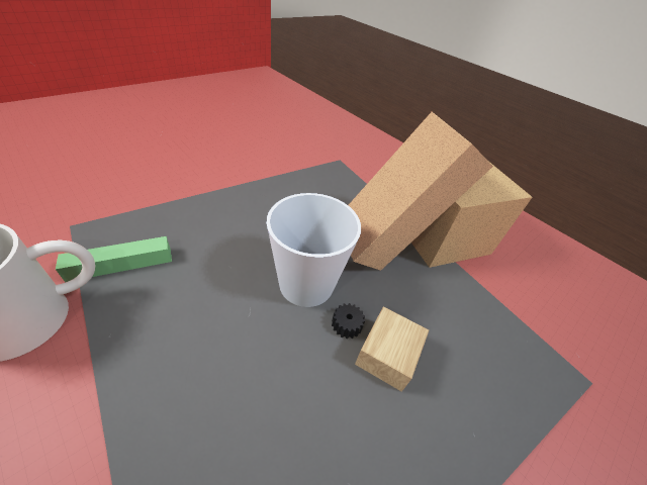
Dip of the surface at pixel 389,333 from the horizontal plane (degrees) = 0
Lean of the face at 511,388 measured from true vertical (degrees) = 90
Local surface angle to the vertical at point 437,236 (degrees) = 0
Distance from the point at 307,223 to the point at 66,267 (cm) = 24.0
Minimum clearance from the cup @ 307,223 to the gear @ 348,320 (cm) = 1.6
